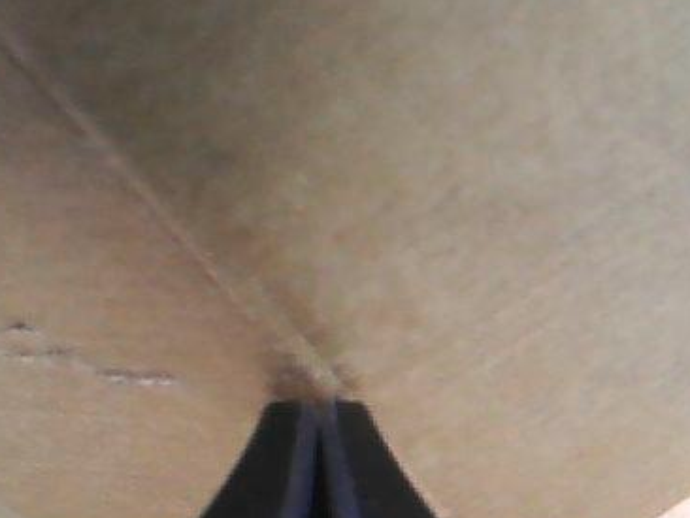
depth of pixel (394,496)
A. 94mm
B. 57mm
A

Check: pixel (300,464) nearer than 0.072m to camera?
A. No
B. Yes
A

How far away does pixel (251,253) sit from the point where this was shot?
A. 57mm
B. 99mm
B

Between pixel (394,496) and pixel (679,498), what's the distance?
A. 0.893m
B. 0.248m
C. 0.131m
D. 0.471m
C

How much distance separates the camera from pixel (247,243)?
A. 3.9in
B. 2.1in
A

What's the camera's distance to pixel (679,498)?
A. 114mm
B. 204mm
B

